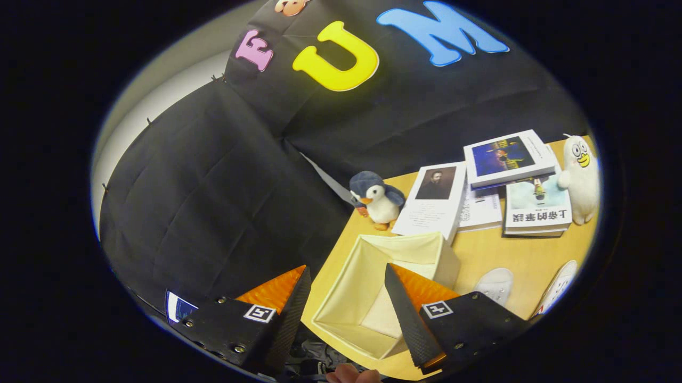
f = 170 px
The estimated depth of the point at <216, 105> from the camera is 29.5 in.
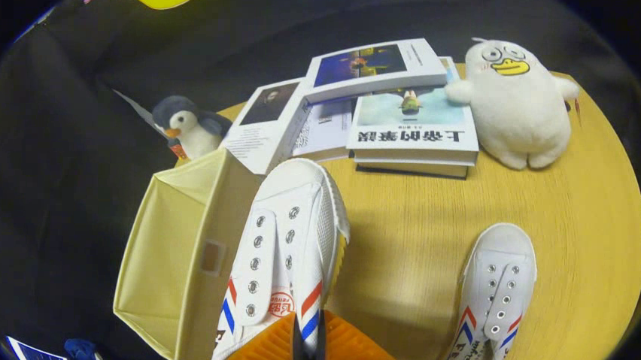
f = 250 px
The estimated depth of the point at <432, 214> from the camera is 11.9 in.
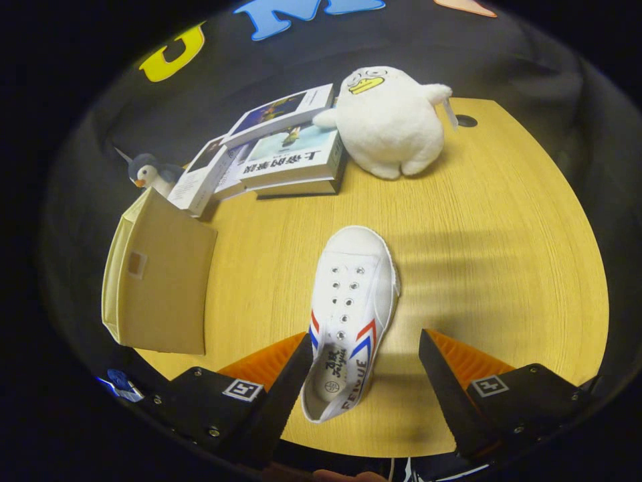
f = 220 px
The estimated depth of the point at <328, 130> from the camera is 12.1 in.
